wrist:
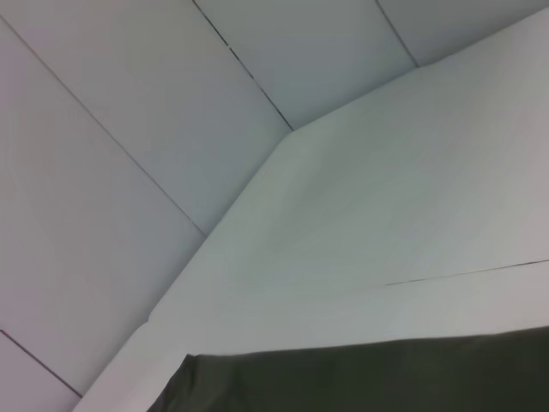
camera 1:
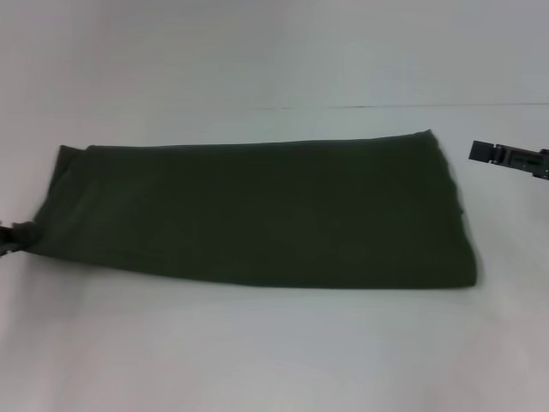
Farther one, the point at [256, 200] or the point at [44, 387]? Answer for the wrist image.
point at [256, 200]
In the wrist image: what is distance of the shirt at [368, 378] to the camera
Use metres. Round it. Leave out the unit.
0.45
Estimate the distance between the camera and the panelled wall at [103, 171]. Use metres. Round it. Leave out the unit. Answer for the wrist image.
0.97
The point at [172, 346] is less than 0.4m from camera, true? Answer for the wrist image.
no
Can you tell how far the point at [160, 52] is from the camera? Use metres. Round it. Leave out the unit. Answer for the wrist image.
1.07
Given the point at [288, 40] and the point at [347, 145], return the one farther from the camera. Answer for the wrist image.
point at [288, 40]
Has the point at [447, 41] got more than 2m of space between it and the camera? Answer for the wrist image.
no
